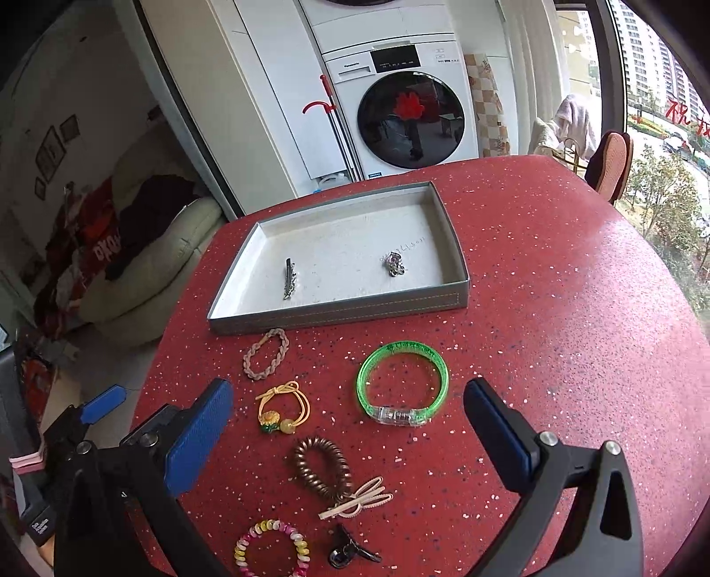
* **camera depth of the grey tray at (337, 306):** 257 millimetres.
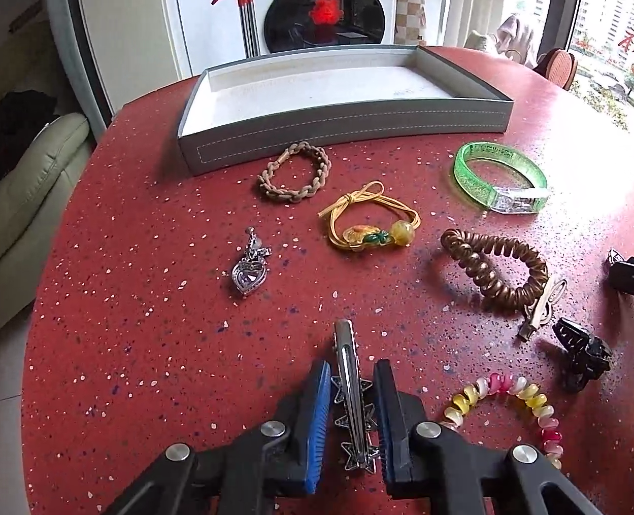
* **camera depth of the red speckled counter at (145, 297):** 164 millimetres.
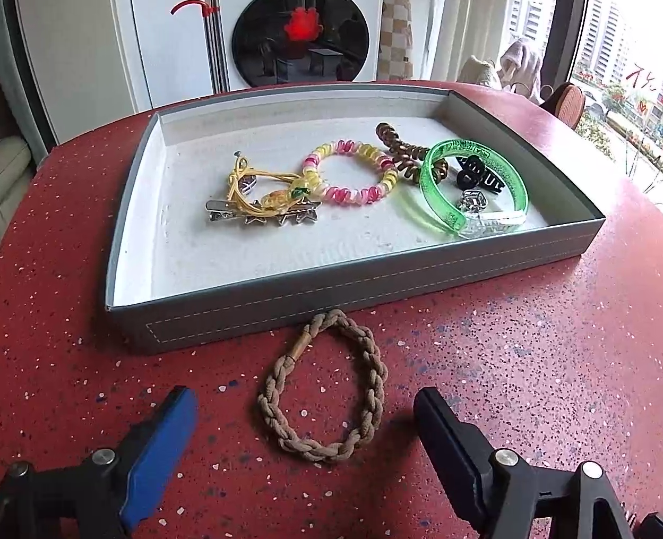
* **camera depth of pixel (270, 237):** 174 millimetres.
